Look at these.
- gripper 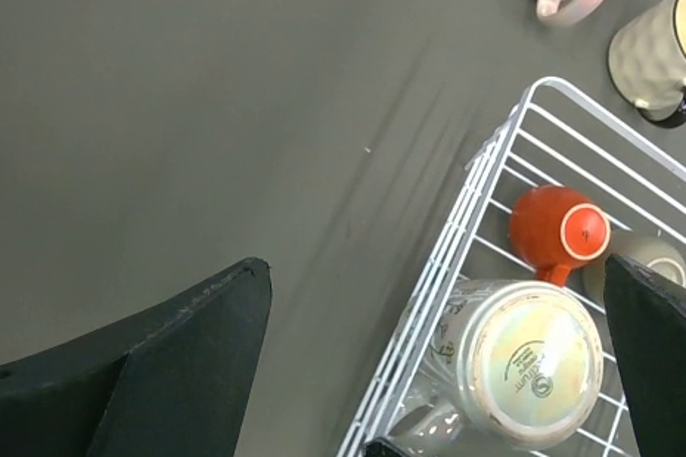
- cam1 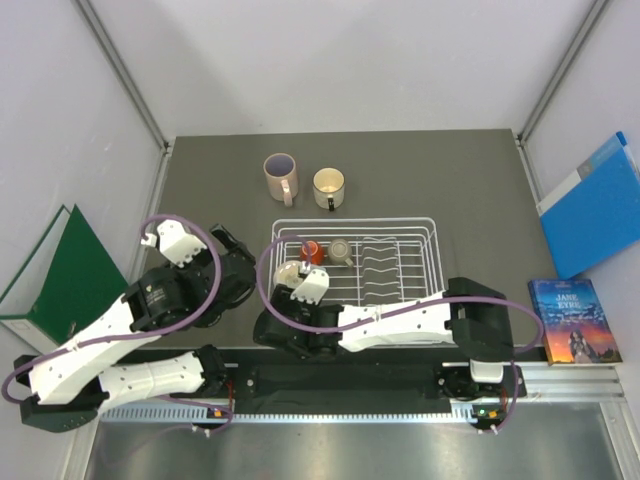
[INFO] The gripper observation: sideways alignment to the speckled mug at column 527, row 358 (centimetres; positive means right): +4.7
